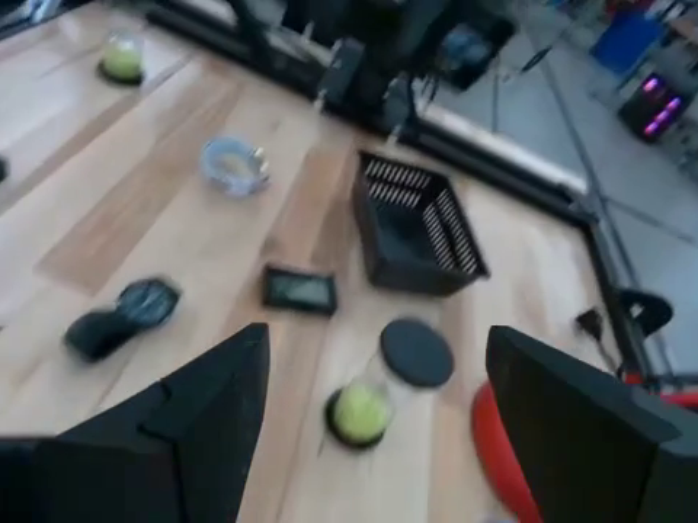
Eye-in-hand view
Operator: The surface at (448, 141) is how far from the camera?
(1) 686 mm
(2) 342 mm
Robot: 1
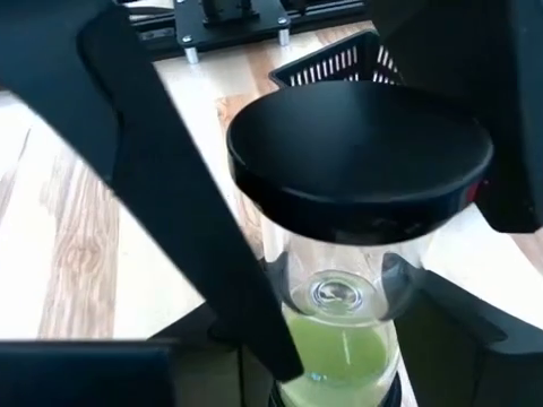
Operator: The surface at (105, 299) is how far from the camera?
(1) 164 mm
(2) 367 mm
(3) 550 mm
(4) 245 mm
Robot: 4
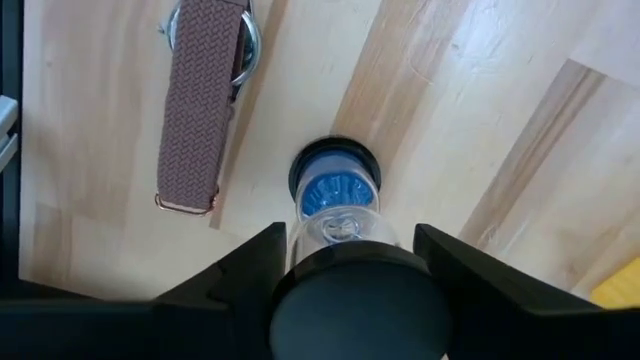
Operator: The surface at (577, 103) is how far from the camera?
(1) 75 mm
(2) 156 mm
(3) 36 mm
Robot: 2
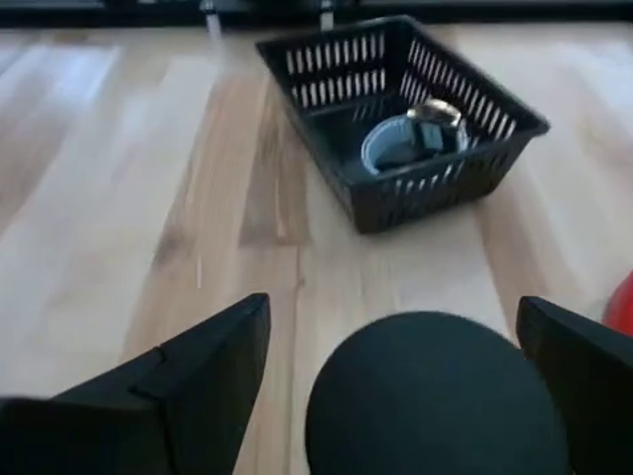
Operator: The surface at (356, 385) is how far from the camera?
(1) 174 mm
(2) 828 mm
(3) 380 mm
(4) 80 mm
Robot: 4
